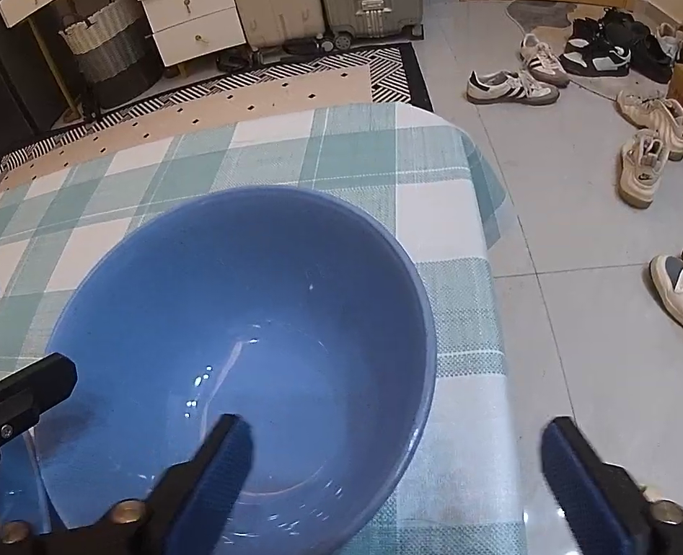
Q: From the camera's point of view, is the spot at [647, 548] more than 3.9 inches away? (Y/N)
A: N
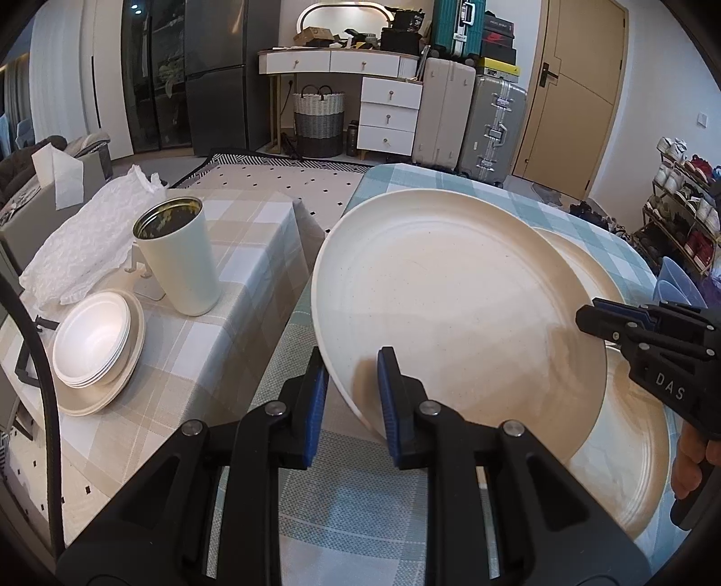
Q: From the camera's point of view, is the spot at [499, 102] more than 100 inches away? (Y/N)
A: N
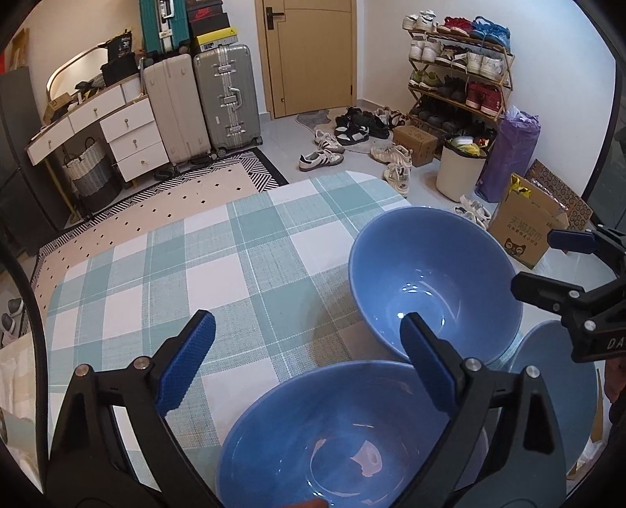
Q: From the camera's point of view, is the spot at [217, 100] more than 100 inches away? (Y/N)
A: N
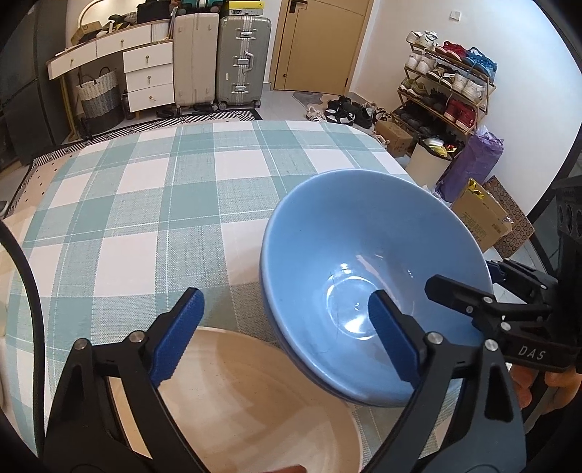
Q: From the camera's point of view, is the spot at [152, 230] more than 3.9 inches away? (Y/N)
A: Y
